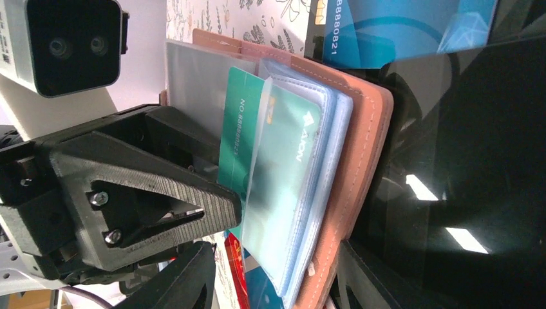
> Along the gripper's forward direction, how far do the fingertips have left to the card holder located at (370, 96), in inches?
The card holder located at (370, 96) is 0.2 inches ahead.
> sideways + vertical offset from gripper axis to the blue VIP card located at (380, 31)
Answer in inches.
The in-plane displacement from the gripper axis to the blue VIP card located at (380, 31) amounts to 1.1 inches to the right and 2.8 inches up.
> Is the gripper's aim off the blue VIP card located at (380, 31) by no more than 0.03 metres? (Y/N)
N
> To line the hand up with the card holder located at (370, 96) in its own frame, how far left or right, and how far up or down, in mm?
The alignment correction needed for the card holder located at (370, 96) in the gripper frame is 25 millimetres to the right and 54 millimetres up.
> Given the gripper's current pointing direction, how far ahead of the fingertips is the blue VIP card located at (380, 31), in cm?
It's 1.5 centimetres.
